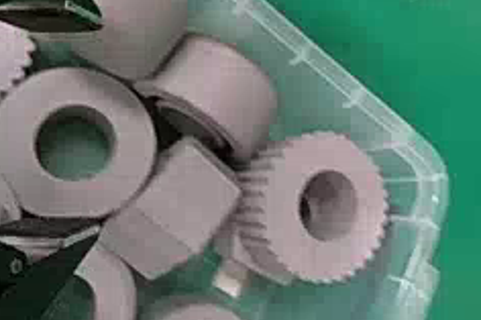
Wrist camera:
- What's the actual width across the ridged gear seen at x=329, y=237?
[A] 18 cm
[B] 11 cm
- B
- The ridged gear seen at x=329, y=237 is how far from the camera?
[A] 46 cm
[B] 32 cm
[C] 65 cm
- B
